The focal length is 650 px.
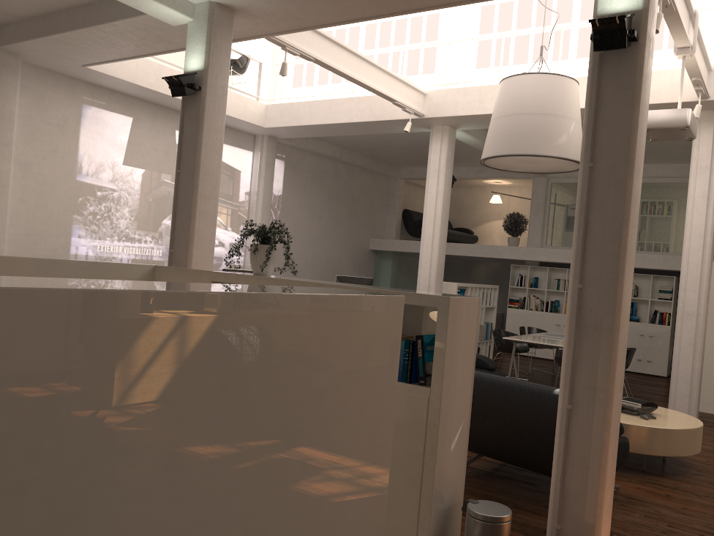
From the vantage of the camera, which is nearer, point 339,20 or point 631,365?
point 339,20

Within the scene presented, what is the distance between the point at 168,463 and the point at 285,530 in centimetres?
89

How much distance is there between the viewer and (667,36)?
11126mm

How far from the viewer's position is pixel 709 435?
974 cm

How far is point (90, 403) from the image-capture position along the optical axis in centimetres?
216

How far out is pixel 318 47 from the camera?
9.56 m

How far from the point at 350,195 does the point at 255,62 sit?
5.10 metres

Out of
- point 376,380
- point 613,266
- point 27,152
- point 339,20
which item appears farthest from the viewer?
point 27,152

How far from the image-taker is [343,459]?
136 inches

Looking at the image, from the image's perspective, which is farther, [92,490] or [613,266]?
[613,266]

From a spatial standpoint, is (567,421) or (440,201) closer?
(567,421)

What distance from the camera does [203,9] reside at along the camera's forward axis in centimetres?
763

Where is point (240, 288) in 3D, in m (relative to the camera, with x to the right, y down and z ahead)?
(-0.54, 0.10, 2.99)

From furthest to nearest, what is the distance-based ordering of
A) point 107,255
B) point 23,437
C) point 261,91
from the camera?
1. point 261,91
2. point 107,255
3. point 23,437

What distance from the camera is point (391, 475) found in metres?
4.59

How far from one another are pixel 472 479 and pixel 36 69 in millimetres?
9746

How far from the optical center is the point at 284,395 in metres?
3.01

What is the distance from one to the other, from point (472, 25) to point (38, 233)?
29.9ft

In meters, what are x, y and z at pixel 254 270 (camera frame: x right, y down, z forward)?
(-0.89, 0.02, 5.68)

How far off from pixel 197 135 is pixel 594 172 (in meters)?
4.55

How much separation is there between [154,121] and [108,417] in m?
12.0

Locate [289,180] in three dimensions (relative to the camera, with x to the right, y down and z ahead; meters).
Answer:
(-1.75, -2.27, 16.84)

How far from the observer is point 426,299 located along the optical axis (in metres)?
4.51
